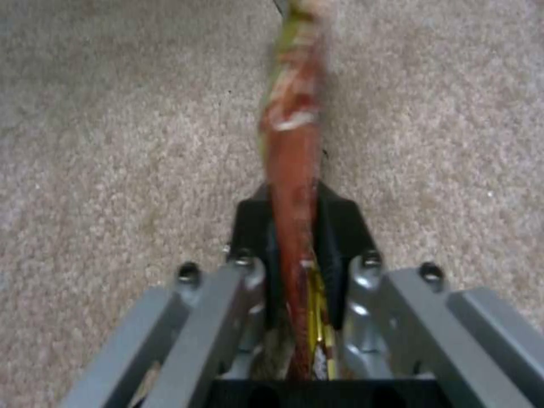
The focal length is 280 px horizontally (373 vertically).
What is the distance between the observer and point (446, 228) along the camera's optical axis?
133mm

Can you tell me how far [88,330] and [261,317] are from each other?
0.078 m

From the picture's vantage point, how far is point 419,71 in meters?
0.171

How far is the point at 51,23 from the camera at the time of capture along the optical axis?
17.3 cm

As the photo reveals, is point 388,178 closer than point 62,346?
No

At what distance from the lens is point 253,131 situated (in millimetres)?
151

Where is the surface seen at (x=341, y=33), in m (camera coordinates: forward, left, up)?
(0.181, -0.045, 0.083)

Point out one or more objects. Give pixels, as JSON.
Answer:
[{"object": "wrapper", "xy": [292, 147]}]

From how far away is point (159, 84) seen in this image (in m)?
0.160

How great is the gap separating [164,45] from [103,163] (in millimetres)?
68

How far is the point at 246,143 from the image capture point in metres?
0.148

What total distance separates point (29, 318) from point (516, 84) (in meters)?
0.272

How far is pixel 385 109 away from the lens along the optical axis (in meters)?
0.159

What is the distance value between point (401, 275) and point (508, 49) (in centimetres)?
18.9

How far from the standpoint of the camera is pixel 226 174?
0.141 m

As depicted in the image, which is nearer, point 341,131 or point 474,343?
point 474,343

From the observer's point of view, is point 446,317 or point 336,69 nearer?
point 446,317

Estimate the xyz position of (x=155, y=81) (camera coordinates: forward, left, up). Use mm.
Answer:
(160, 68, 52)
